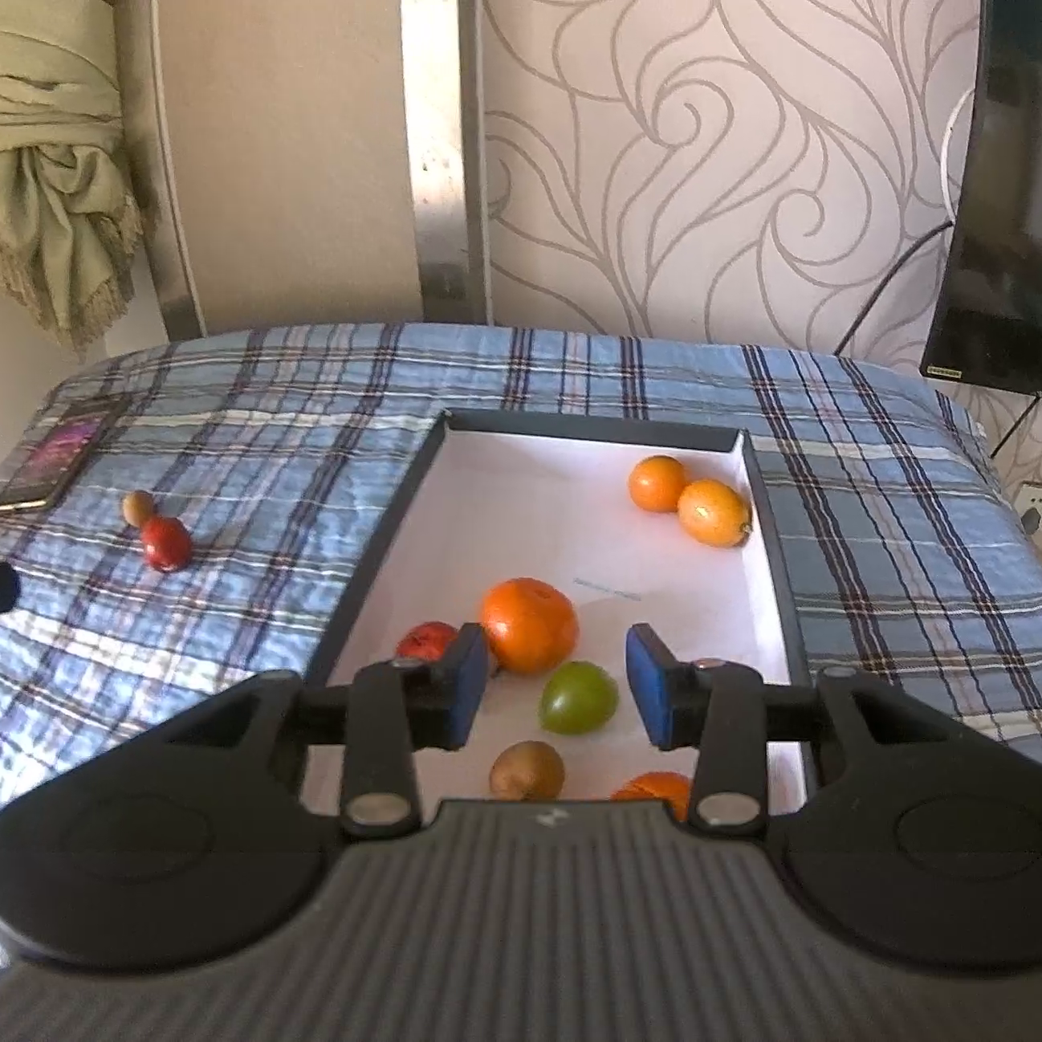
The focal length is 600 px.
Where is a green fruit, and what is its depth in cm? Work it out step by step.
Pixel: (579, 699)
Endpoints: (541, 698), (617, 698)
Size in the image = 617 - 541 = 76 px
True size ~ 2.7 cm
Distance from the camera = focal length * true size / size in the image = 600 * 2.7 / 76 = 21.3 cm
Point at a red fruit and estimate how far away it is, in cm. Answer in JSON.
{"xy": [168, 547], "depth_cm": 27.4}
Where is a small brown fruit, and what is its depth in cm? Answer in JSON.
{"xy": [137, 507], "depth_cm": 30.6}
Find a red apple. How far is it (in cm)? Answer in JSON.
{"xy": [418, 637], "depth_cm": 21.5}
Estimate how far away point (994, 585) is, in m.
0.27
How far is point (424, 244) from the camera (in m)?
0.51
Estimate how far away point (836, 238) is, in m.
0.52
